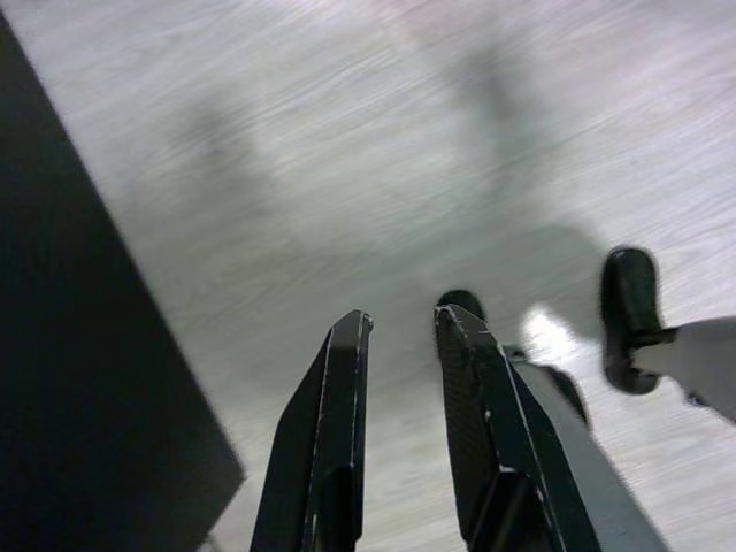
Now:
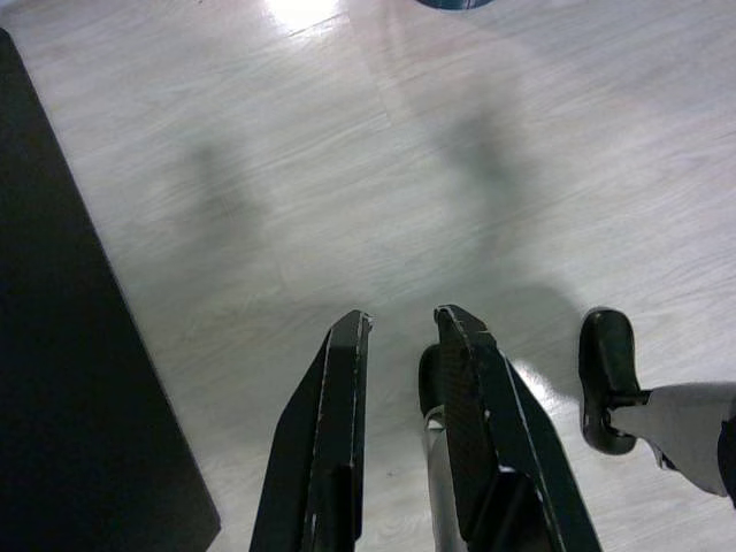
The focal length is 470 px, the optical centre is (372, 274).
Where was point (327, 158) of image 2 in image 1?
[330, 100]
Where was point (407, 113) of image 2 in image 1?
[413, 46]
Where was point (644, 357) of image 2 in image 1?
[671, 293]
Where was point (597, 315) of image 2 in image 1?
[619, 254]
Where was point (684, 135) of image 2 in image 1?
[719, 52]
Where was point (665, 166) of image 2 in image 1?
[695, 89]
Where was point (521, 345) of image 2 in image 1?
[540, 288]
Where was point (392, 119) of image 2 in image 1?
[397, 53]
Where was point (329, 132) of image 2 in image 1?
[331, 73]
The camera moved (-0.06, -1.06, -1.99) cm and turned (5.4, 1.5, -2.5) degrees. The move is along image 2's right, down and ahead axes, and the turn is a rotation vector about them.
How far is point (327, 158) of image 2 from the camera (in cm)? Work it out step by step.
Match in image 1: (330, 100)
Lens distortion: small
With the camera's turn undone = (330, 100) rotated by (-5.4, -1.5, 2.5) degrees = (325, 147)
Parallax in y = 147 - 158 = -11 px
Pixels from centre = 147 - 274 = -127 px
Depth = (focal length × move down - pixels from centre × move ahead) / parallax = (470 × (-1.06) - (-127) × (-1.99)) / (-11) = (-498.2 - 252.73) / (-11) = -750.93 / (-11) = 68.3 cm
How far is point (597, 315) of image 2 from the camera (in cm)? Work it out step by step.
Match in image 1: (619, 254)
Lens distortion: small
With the camera's turn undone = (619, 254) rotated by (-5.4, -1.5, 2.5) degrees = (604, 309)
Parallax in x = 604 - 597 = 7 px, too small to triangulate
Depth by eye ≈ 63.3 cm
